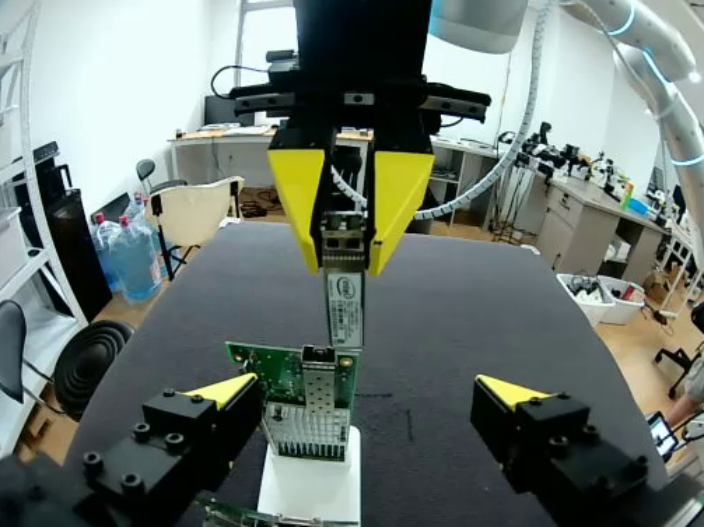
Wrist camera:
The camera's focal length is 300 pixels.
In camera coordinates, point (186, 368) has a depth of 10.9 inches.
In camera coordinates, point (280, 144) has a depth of 4.7 inches.
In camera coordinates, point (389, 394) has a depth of 10.9 inches.
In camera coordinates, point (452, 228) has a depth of 101.9 inches.
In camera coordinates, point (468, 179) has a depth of 97.5 inches.
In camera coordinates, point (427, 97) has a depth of 5.2 inches.
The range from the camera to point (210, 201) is 47.8 inches.
